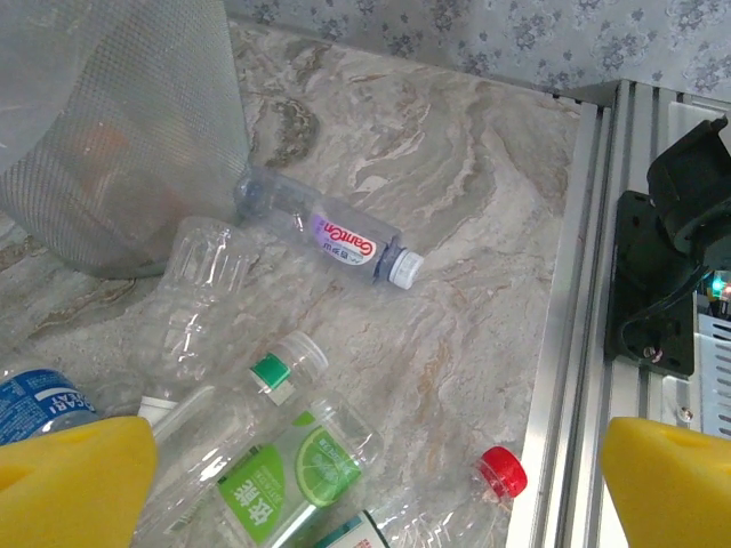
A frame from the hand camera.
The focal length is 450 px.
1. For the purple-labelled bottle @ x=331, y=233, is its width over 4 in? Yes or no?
no
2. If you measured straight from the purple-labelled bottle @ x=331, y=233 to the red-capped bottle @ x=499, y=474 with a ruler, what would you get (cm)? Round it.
22 cm
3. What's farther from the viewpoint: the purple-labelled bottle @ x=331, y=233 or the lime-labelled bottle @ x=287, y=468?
the purple-labelled bottle
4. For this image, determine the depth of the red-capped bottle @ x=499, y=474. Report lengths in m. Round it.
0.29 m
